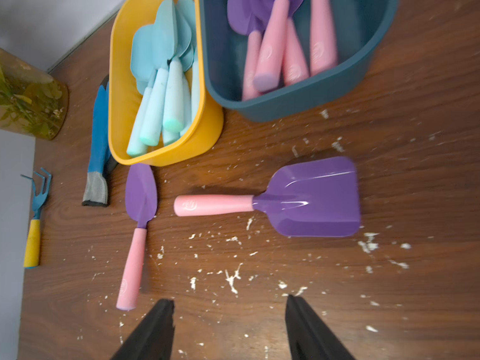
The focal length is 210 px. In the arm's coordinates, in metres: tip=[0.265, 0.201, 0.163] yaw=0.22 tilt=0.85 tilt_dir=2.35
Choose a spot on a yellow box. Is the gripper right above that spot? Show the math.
Yellow box: at (136, 14)
Going straight down, the gripper lands at: (297, 273)
Gap right in the image ≈ -0.201 m
Gap up in the image ≈ 0.347 m
Image right, in the arm's axes = (cos(yaw), sin(yaw)) = (cos(0.22), sin(0.22)) = (0.976, 0.218)
Image up, in the arm's axes = (-sin(yaw), cos(yaw)) = (-0.218, 0.976)
Move = gap right * image right + gap up * image up = -0.201 * (0.976, 0.218) + 0.347 * (-0.218, 0.976) = (-0.272, 0.295) m
New position = tip + move = (0.265, 0.201) + (-0.272, 0.295) = (-0.007, 0.496) m
Distance to move = sqrt((-0.272)^2 + 0.295^2) = 0.401 m
Lined up (within 0.02 m)? 0.401 >= 0.02, so no
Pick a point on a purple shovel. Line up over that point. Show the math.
Purple shovel: at (310, 198)
Going straight down, the gripper lands at: (297, 273)
Gap right in the image ≈ 0.019 m
Gap up in the image ≈ 0.068 m
Image right, in the arm's axes = (cos(yaw), sin(yaw)) = (cos(0.22), sin(0.22)) = (0.976, 0.218)
Image up, in the arm's axes = (-sin(yaw), cos(yaw)) = (-0.218, 0.976)
Move = gap right * image right + gap up * image up = 0.019 * (0.976, 0.218) + 0.068 * (-0.218, 0.976) = (0.004, 0.071) m
New position = tip + move = (0.265, 0.201) + (0.004, 0.071) = (0.269, 0.272) m
Distance to move = sqrt(0.004^2 + 0.071^2) = 0.071 m
Lined up to begin with (within 0.02 m)? 0.071 >= 0.02, so no
